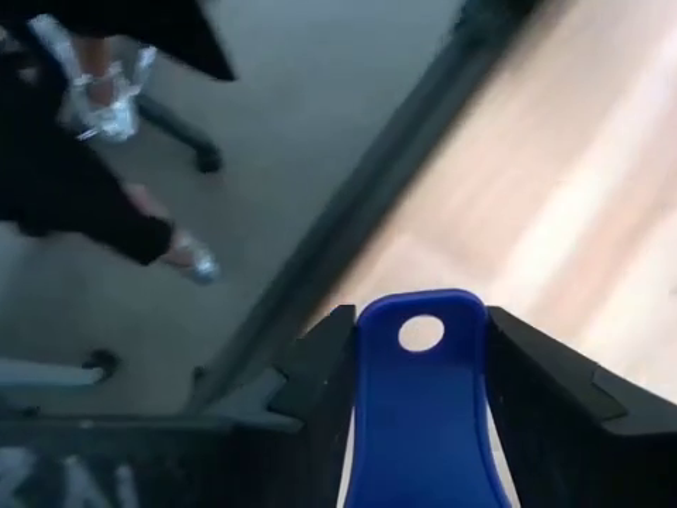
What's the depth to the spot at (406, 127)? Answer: 19.6 cm
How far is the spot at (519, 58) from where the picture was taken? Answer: 19.9 cm
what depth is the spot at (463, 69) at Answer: 19.5 cm
